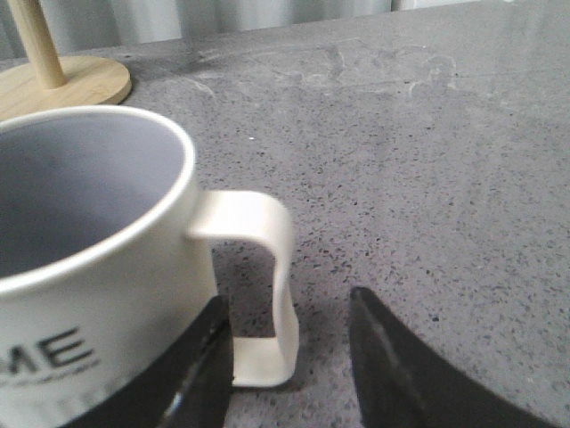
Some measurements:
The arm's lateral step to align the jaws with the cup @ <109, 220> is 6.7 centimetres left.
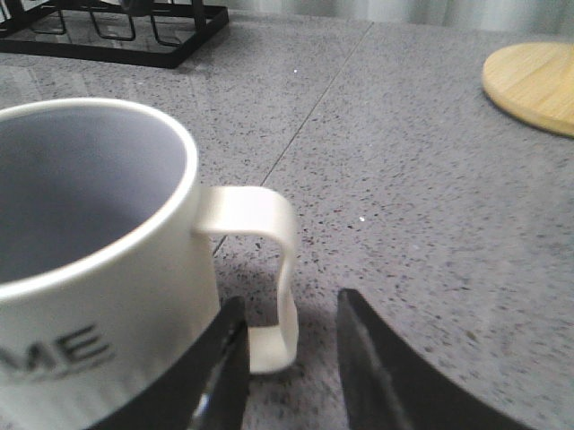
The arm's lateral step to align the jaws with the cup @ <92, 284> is 4.0 centimetres left.
